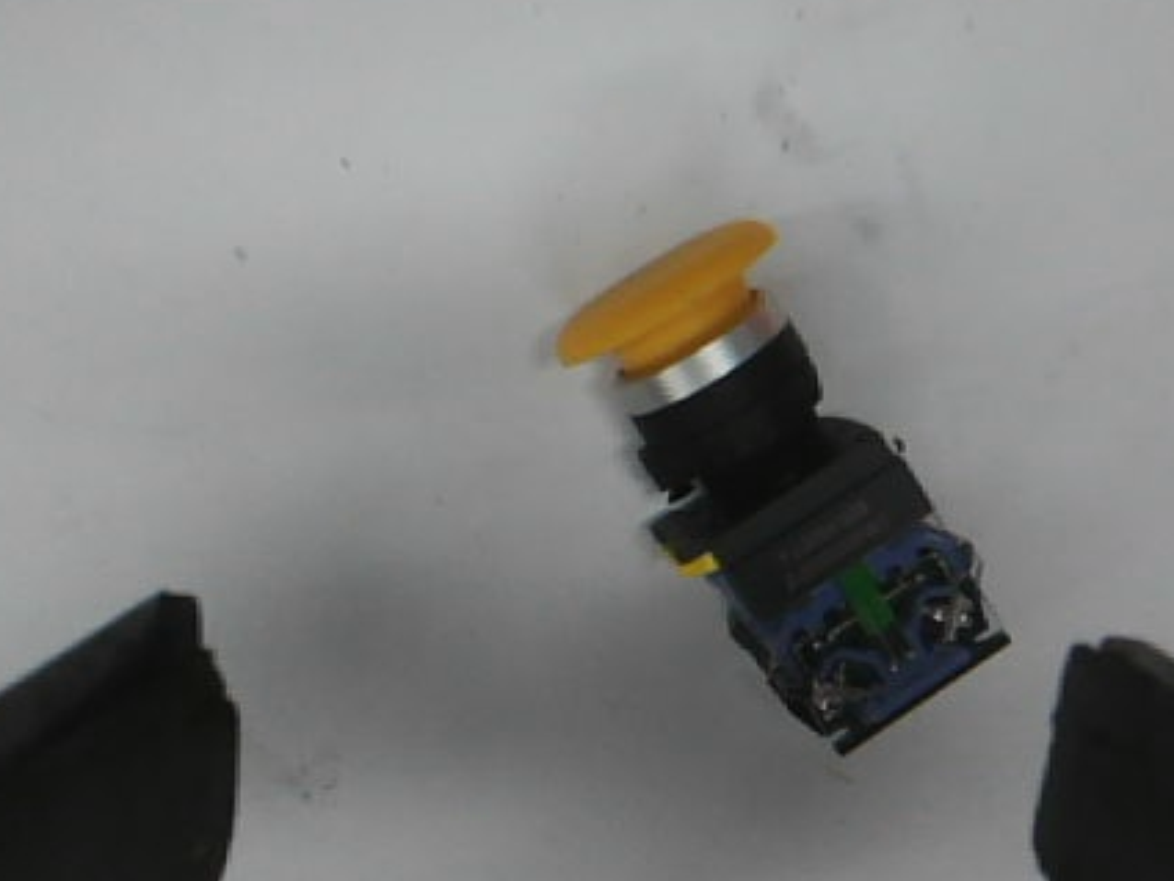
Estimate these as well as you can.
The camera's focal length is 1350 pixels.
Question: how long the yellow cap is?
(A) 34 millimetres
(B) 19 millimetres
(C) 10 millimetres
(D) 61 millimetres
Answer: A

